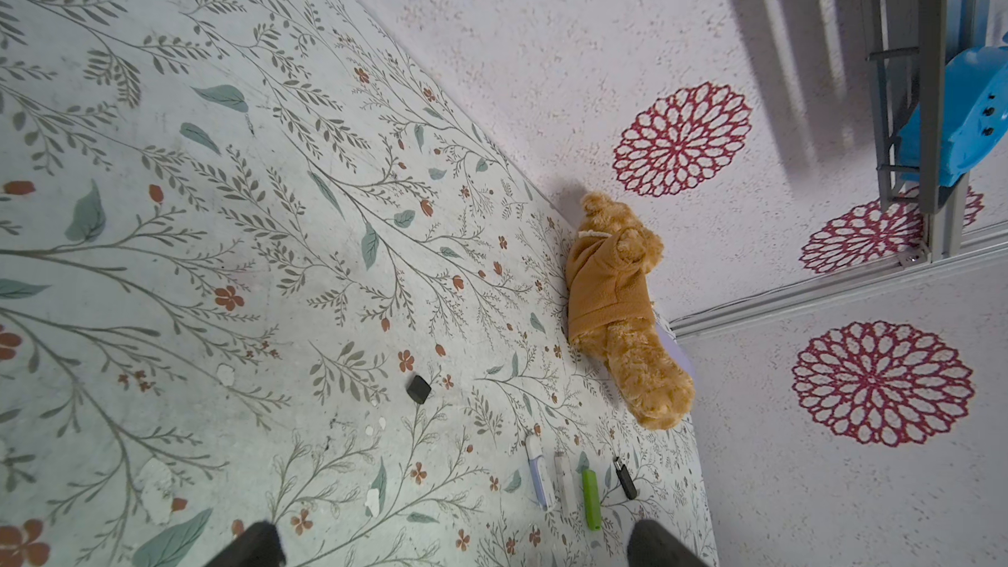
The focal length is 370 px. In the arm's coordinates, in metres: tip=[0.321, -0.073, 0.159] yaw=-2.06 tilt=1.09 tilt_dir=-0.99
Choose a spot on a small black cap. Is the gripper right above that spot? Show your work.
Small black cap: pixel (418, 388)
Where the gripper would land: (263, 525)
Offset right in the picture ≈ 0.093 m
Offset up in the picture ≈ 0.088 m
Picture right, in the arm's axes = (cos(yaw), sin(yaw)) = (cos(-2.06), sin(-2.06)) = (-0.470, -0.883)
Picture up, in the arm's axes = (-sin(yaw), cos(yaw)) = (0.883, -0.470)
Move = offset right × picture right + offset up × picture up = 0.093 × (-0.470, -0.883) + 0.088 × (0.883, -0.470) = (0.034, -0.123) m
Goal = tip + move = (0.321, -0.073) + (0.034, -0.123) = (0.355, -0.196) m
Length of the move = √(0.034² + (-0.123)²) = 0.128 m
Lined up (within 0.02 m)? 0.128 ≥ 0.02, so no
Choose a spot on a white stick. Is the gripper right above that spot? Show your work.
White stick: pixel (561, 481)
Where the gripper would land: (263, 525)
Offset right in the picture ≈ 0.294 m
Offset up in the picture ≈ 0.032 m
Picture right, in the arm's axes = (cos(yaw), sin(yaw)) = (cos(-2.06), sin(-2.06)) = (-0.470, -0.883)
Picture up, in the arm's axes = (-sin(yaw), cos(yaw)) = (0.883, -0.470)
Move = offset right × picture right + offset up × picture up = 0.294 × (-0.470, -0.883) + 0.032 × (0.883, -0.470) = (-0.110, -0.275) m
Goal = tip + move = (0.321, -0.073) + (-0.110, -0.275) = (0.211, -0.348) m
Length of the move = √((-0.110)² + (-0.275)²) = 0.296 m
Lined up (within 0.02 m)? 0.296 ≥ 0.02, so no
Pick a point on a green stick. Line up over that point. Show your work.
Green stick: pixel (590, 498)
Where the gripper would land: (263, 525)
Offset right in the picture ≈ 0.348 m
Offset up in the picture ≈ 0.017 m
Picture right, in the arm's axes = (cos(yaw), sin(yaw)) = (cos(-2.06), sin(-2.06)) = (-0.470, -0.883)
Picture up, in the arm's axes = (-sin(yaw), cos(yaw)) = (0.883, -0.470)
Move = offset right × picture right + offset up × picture up = 0.348 × (-0.470, -0.883) + 0.017 × (0.883, -0.470) = (-0.149, -0.315) m
Goal = tip + move = (0.321, -0.073) + (-0.149, -0.315) = (0.172, -0.388) m
Length of the move = √((-0.149)² + (-0.315)²) = 0.348 m
Lined up before the move (within 0.02 m)? 0.348 ≥ 0.02, so no
